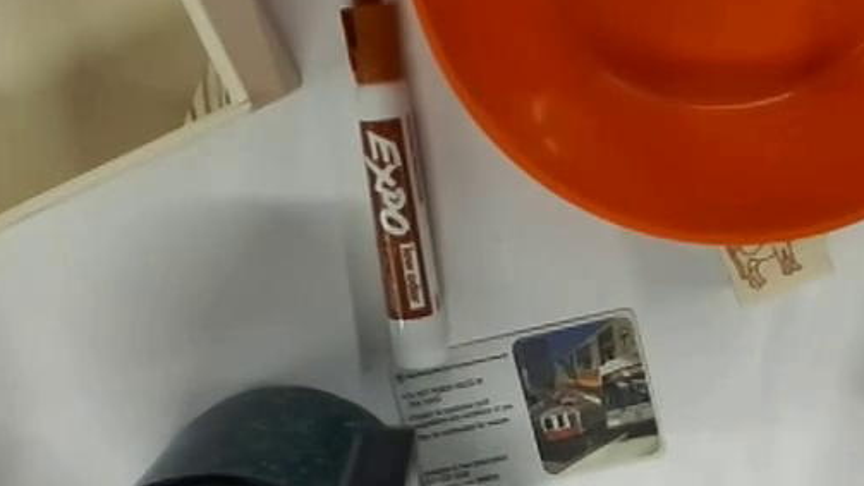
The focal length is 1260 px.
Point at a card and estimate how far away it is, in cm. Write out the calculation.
Pixel: (524, 416)
Edges: (510, 333), (544, 480)
Span in the image = √((544 − 510)² + (480 − 333)²) = 151 px
True span ≈ 5.4 cm
Depth = focal length × true span ÷ span in the image = 1260 × 5.4 ÷ 151 = 45.1 cm
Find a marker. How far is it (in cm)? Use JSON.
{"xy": [371, 16], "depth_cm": 38.3}
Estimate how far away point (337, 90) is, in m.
0.403
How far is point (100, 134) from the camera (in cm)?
40.7
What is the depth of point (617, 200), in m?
0.345
